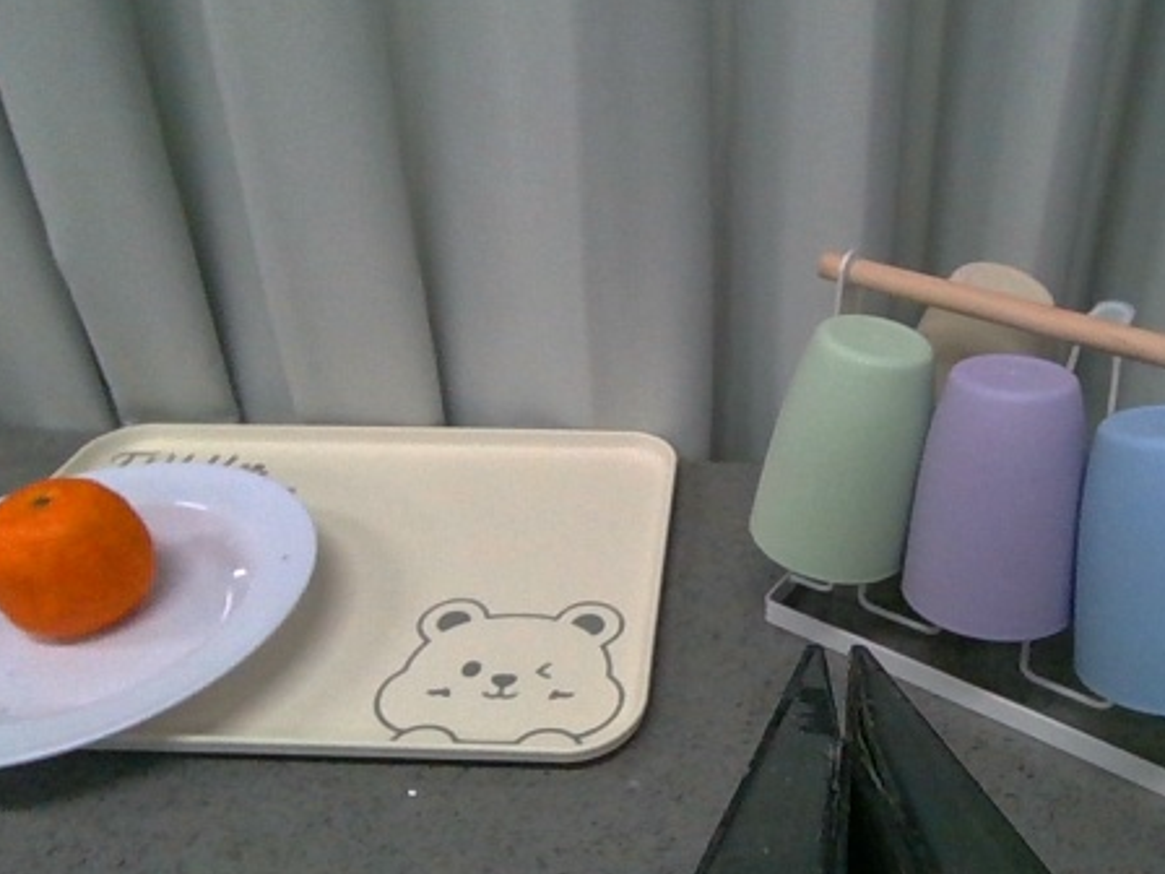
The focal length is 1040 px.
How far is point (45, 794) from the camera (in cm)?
43.6
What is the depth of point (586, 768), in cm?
44.9
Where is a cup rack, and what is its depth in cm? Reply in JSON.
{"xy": [1025, 688], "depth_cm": 47.5}
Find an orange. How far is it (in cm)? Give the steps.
Pixel: (66, 557)
Edge pixels: (28, 485), (100, 629)
Apparent size = sqrt((100 - 28)^2 + (629 - 485)^2) = 161 px
Actual size ≈ 7.8 cm
Distance = focal length * actual size / apparent size = 1040 * 7.8 / 161 = 50.4 cm
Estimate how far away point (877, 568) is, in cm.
46.9
